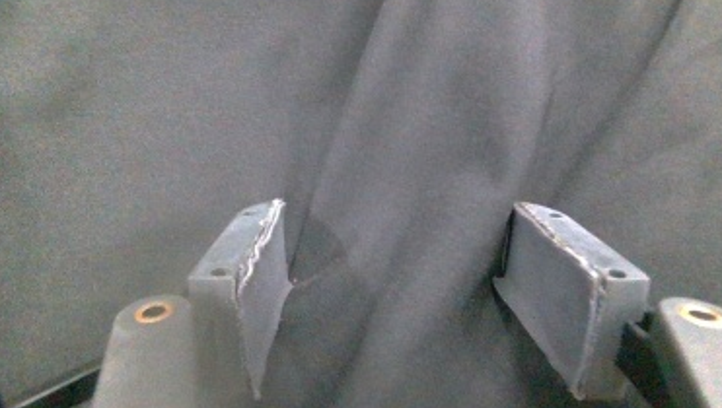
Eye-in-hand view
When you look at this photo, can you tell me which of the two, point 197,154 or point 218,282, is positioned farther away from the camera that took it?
Point 197,154

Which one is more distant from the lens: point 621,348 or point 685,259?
Point 685,259

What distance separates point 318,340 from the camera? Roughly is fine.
0.11 m

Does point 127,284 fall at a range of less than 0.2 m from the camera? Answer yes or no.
Yes

